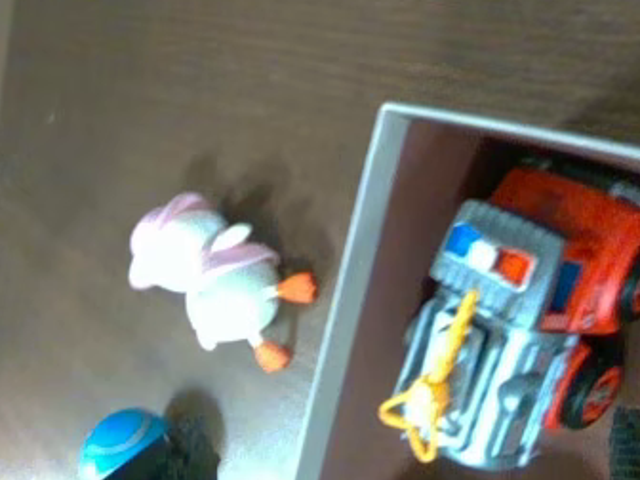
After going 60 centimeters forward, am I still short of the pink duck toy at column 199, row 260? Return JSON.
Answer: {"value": false}
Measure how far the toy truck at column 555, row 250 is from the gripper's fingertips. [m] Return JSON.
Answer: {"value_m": 0.101}
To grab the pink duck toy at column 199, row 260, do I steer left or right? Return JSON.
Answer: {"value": "left"}
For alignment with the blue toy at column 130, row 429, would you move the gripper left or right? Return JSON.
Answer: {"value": "left"}
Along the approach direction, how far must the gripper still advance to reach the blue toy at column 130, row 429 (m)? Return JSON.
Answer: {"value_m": 0.233}
